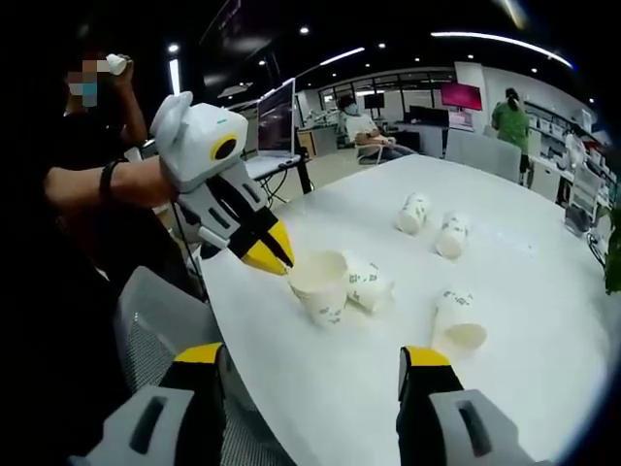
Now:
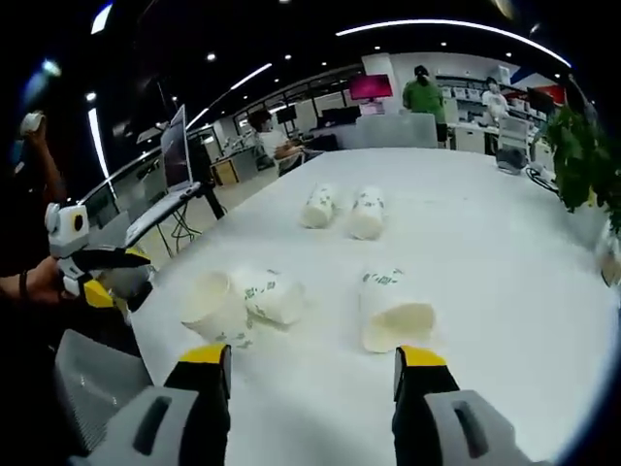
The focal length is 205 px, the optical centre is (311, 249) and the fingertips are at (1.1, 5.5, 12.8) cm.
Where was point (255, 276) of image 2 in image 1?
[360, 265]
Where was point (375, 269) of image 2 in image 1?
[454, 289]
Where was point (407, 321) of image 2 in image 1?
[467, 337]
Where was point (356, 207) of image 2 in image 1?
[446, 227]
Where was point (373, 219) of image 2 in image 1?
[457, 243]
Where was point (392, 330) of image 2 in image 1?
[454, 340]
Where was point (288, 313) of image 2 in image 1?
[378, 303]
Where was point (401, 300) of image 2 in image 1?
[469, 320]
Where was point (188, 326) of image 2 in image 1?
[297, 293]
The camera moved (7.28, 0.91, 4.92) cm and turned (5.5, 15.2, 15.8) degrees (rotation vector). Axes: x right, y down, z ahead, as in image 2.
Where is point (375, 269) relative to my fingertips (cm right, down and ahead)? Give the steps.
Match in image 1: (454, 289)
Lens distortion: too large to triangulate
Depth ~ 22.0 cm
Right of the camera ~ 7.1 cm
Down from the camera ~ 2.2 cm
From the fingertips = (right, down, depth) - fingertips = (7.1, 2.2, 22.0) - (1.1, 5.5, 12.8) = (6.0, -3.3, 9.2) cm
Between the fingers? no
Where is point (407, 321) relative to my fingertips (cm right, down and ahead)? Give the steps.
Match in image 1: (467, 337)
Lens distortion: too large to triangulate
Depth ~ 16.7 cm
Right of the camera ~ 8.9 cm
Down from the camera ~ 6.7 cm
From the fingertips = (right, down, depth) - fingertips = (8.9, 6.7, 16.7) - (1.1, 5.5, 12.8) = (7.8, 1.2, 3.9) cm
Between the fingers? no
